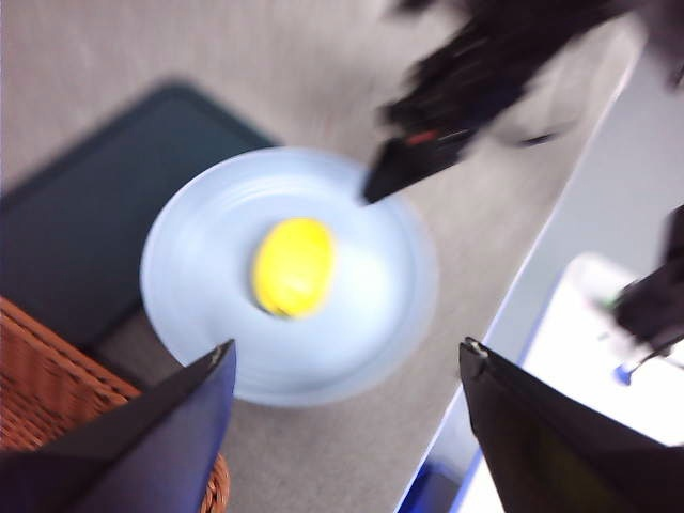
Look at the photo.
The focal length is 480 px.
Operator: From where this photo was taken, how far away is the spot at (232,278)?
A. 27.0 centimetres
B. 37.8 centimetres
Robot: B
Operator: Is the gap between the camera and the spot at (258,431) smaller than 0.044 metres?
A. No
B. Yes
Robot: A
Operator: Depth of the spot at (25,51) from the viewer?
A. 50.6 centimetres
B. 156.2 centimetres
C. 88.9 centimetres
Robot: A
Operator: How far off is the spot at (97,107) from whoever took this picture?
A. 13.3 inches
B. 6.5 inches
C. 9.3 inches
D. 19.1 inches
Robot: D
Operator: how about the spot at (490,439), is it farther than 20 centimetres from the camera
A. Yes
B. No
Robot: B
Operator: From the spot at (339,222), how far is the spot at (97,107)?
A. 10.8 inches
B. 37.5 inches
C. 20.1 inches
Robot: A
